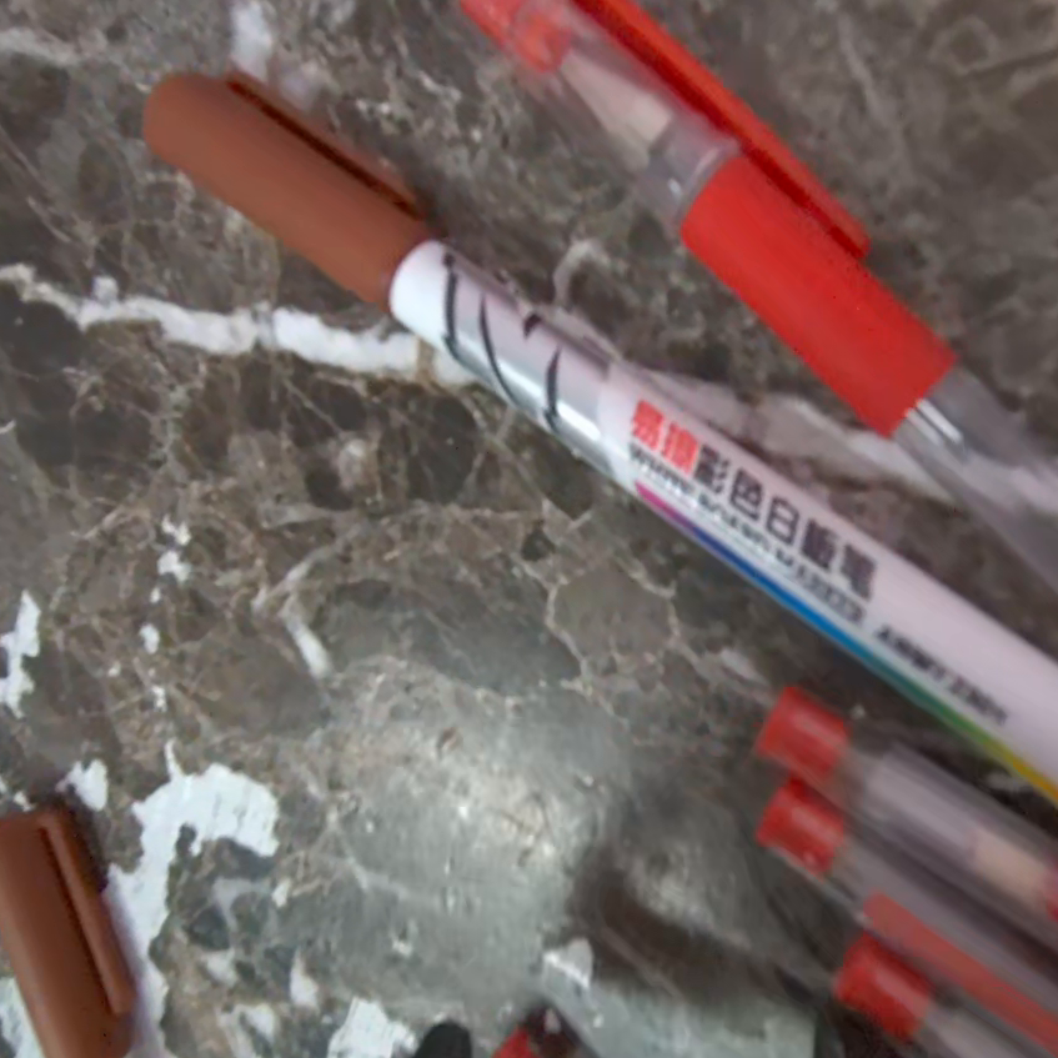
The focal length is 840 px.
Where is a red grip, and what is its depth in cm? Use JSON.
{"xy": [797, 280], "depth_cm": 8.3}
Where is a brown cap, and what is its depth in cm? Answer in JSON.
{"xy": [31, 863], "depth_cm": 13.3}
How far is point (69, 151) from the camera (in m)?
0.126
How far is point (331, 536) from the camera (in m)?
0.117
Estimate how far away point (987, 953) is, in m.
0.088
